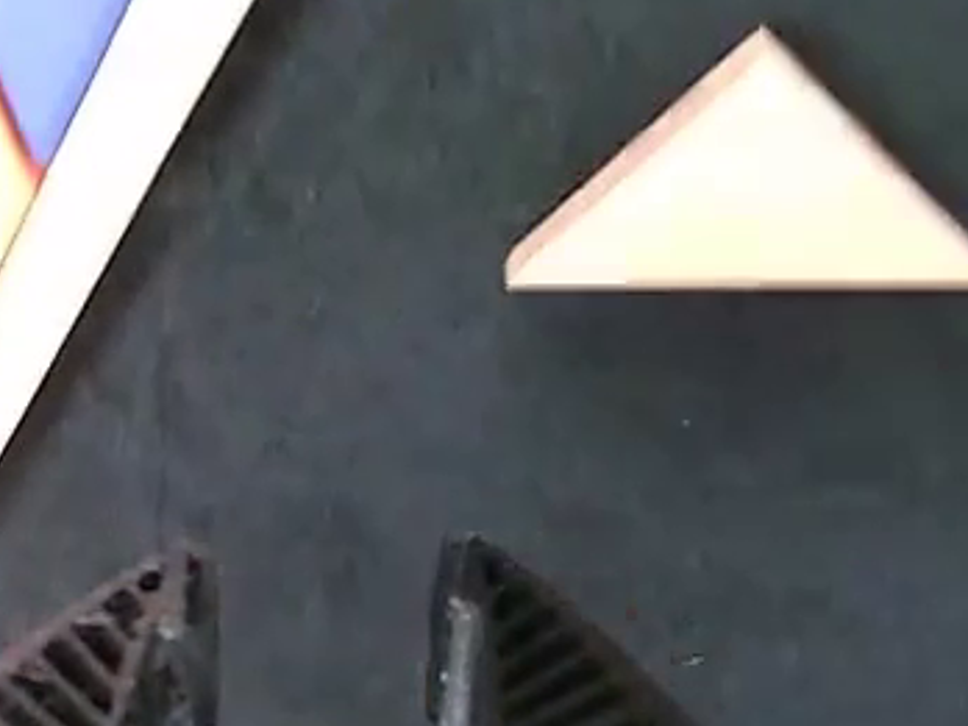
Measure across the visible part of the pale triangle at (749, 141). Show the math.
Actual size ≈ 2.8 cm
Opposite edges: (749, 34), (749, 290)
Size in pixels = 290 - 34 = 256 px
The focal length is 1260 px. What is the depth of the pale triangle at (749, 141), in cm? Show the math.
Depth = focal length × actual size / size in pixels = 1260 × 2.8 / 256 = 13.8 cm
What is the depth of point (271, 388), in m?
0.163
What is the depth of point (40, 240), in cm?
14.7
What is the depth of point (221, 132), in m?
0.143
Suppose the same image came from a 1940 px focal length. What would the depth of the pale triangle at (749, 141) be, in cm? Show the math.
Depth = focal length × actual size / size in pixels = 1940 × 2.8 / 256 = 21.2 cm
